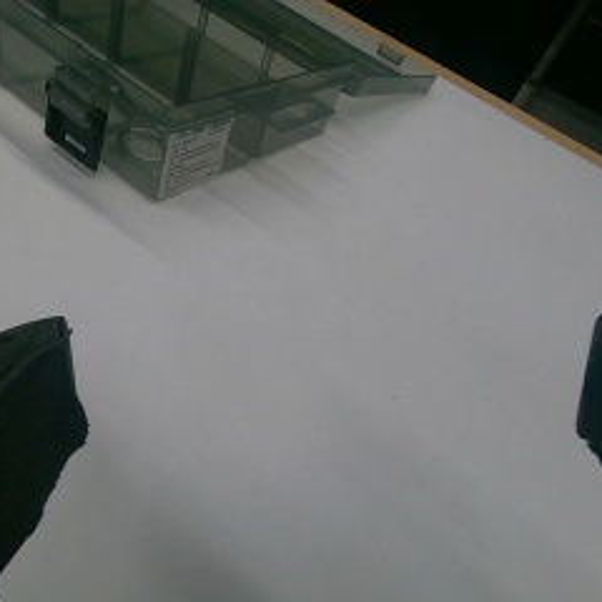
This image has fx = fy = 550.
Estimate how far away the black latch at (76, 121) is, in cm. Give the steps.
Actual span ~ 3.2 cm
Endpoints: (76, 68), (76, 156)
Apparent span = 156 - 68 = 88 px
Distance from the camera = focal length * actual span / apparent span = 550 * 3.2 / 88 = 20.0 cm
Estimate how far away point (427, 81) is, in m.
0.380
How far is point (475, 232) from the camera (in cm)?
27.5
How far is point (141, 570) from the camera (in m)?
0.125
